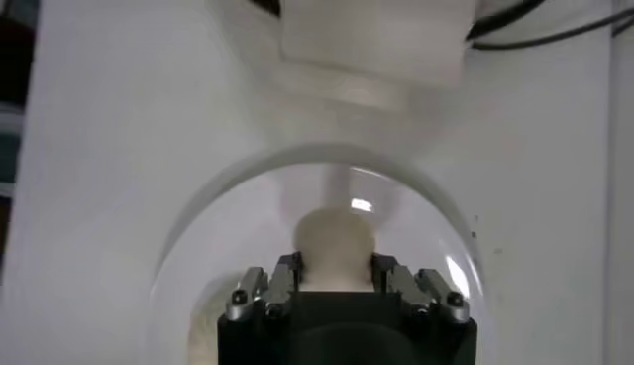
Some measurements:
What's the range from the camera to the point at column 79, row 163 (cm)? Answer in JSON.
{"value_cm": 30.9}
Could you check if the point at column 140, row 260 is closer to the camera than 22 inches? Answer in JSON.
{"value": true}
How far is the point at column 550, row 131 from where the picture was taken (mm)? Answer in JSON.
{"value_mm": 353}
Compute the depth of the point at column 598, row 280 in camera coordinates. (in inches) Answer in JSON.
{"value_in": 13.8}
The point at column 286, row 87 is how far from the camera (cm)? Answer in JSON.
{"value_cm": 33.0}
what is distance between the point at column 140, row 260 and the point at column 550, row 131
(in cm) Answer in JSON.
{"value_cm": 44.8}
